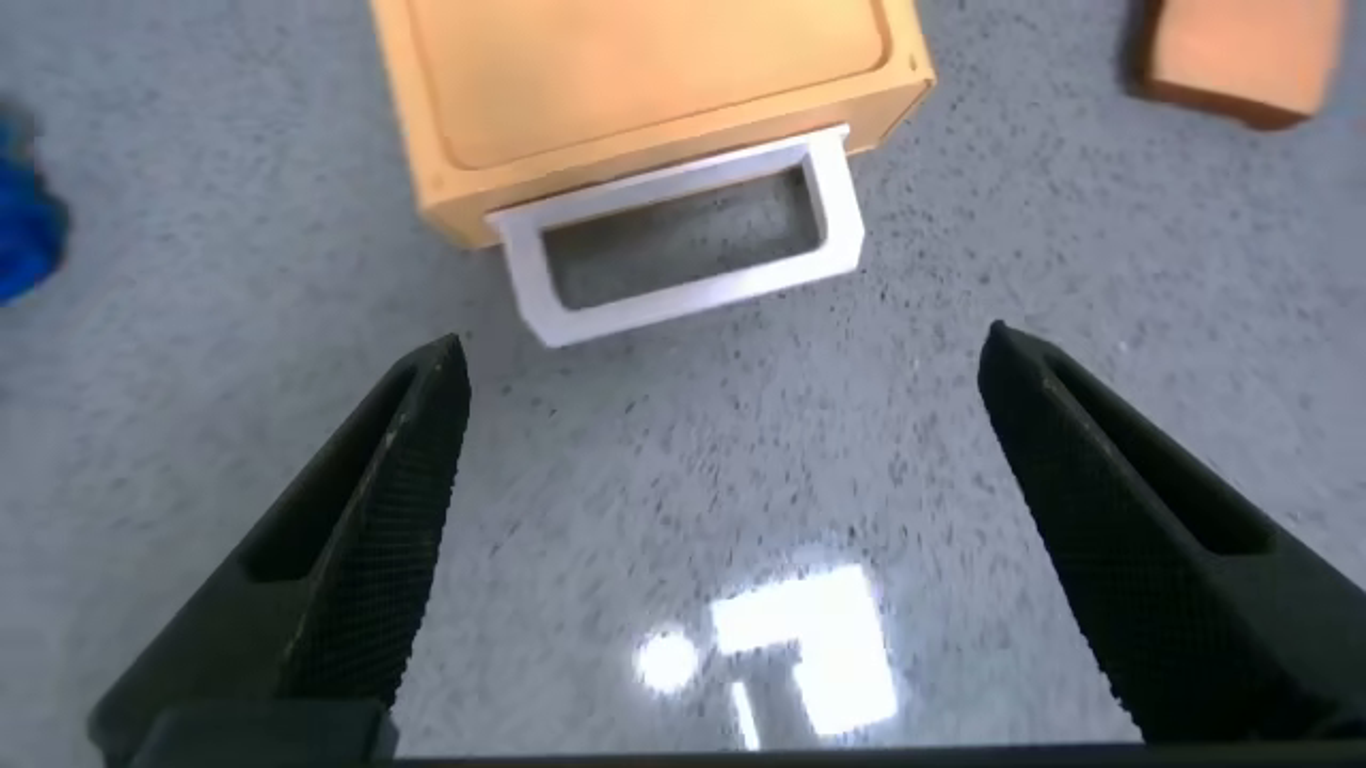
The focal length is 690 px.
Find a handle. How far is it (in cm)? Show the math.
Location: (566, 327)
Endpoints: (512, 282), (854, 197)
Apparent size = √((854 − 512)² + (282 − 197)²) = 352 px
Physical size ≈ 14.5 cm
Distance from the camera = focal length × physical size ÷ apparent size = 690 × 14.5 ÷ 352 = 28.4 cm
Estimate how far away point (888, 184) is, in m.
0.328
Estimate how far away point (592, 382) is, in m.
0.323
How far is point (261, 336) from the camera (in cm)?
32.2
